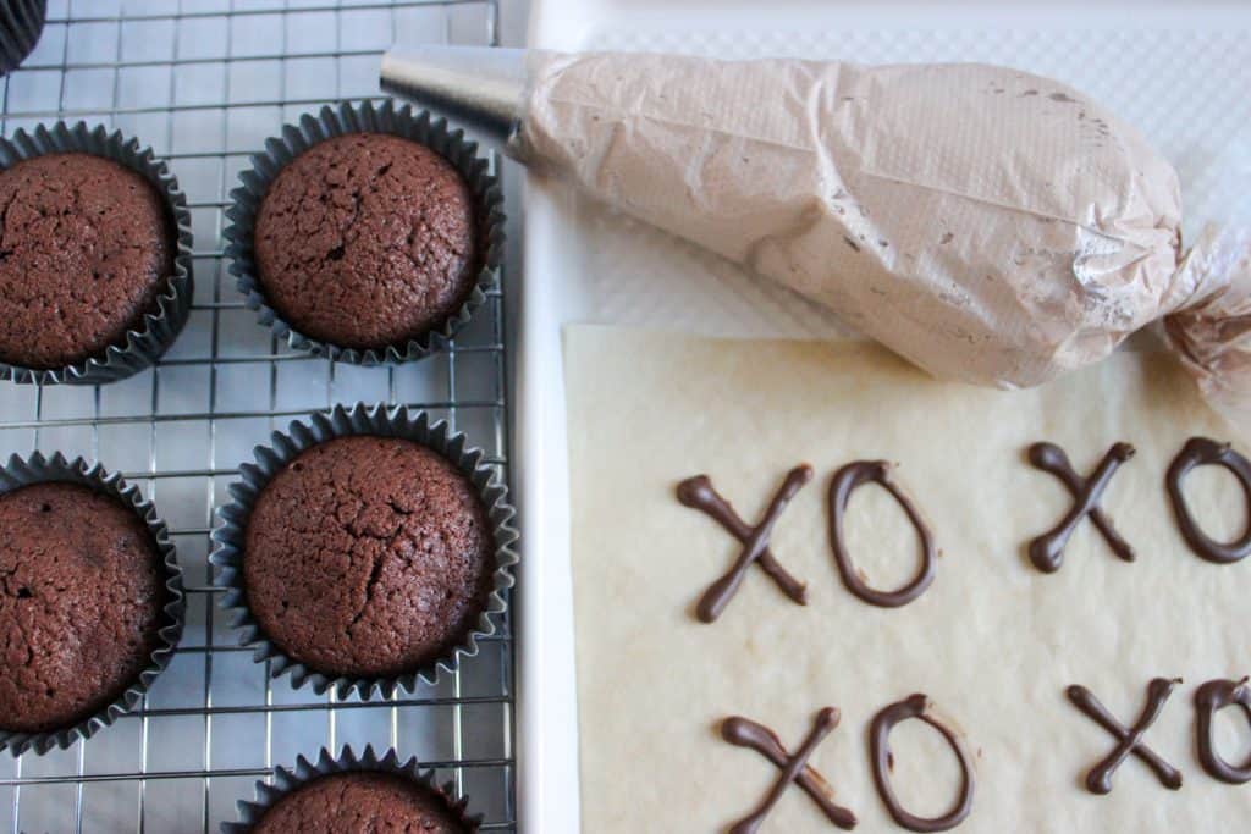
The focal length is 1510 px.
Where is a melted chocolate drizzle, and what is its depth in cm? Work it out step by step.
Pixel: (747, 536)
Edges: (720, 616), (787, 473)
Span in pixels = sqrt((787 - 720)**2 + (616 - 473)**2) = 158 px
Actual span ~ 3.8 cm
Depth = focal length * actual span / span in pixels = 1510 * 3.8 / 158 = 36.3 cm
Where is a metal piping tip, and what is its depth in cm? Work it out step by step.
Pixel: (461, 83)
Edges: (381, 65), (523, 95)
Span in pixels = sqrt((523 - 381)**2 + (95 - 65)**2) = 145 px
Actual span ~ 3.4 cm
Depth = focal length * actual span / span in pixels = 1510 * 3.4 / 145 = 35.4 cm
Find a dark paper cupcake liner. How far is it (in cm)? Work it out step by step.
Pixel: (319, 435)
Edges: (221, 597), (494, 475)
Span in pixels = sqrt((494 - 221)**2 + (597 - 475)**2) = 299 px
Actual span ~ 6.8 cm
Depth = focal length * actual span / span in pixels = 1510 * 6.8 / 299 = 34.3 cm
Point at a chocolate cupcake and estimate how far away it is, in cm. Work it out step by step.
Pixel: (364, 552)
Edges: (224, 594), (510, 509)
Span in pixels = sqrt((510 - 224)**2 + (594 - 509)**2) = 298 px
Actual span ~ 6.6 cm
Depth = focal length * actual span / span in pixels = 1510 * 6.6 / 298 = 33.4 cm
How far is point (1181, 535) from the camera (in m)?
0.371
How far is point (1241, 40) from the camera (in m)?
0.392
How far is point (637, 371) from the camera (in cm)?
37.5
